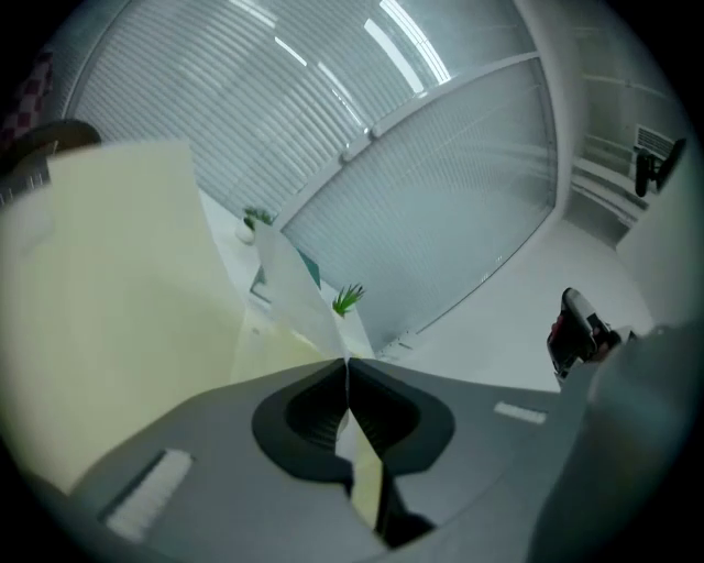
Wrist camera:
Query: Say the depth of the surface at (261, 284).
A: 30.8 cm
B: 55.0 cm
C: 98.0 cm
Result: A
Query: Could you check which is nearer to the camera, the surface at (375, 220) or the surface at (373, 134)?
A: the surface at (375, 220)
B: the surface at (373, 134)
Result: B
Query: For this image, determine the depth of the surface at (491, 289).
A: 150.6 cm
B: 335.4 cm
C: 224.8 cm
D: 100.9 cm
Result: D
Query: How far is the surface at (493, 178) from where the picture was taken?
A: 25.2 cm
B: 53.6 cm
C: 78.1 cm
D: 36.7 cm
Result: B
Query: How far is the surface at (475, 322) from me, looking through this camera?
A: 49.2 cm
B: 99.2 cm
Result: B
